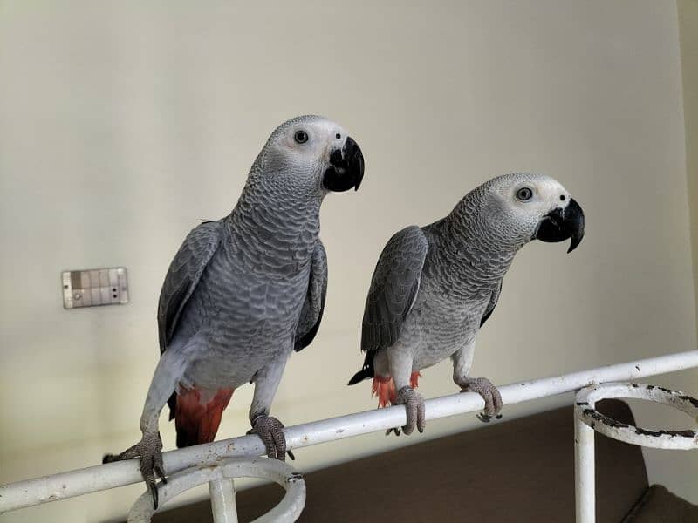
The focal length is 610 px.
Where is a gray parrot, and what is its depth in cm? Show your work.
Pixel: (247, 294)
Opposite edges: (155, 506), (328, 121)
Apparent size = sqrt((328 - 155)^2 + (506 - 121)^2) = 422 px
Actual size ≈ 31.0 cm
Depth = focal length * actual size / apparent size = 610 * 31.0 / 422 = 44.8 cm
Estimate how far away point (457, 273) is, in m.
0.490
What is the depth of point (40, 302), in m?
0.633
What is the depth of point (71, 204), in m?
0.647
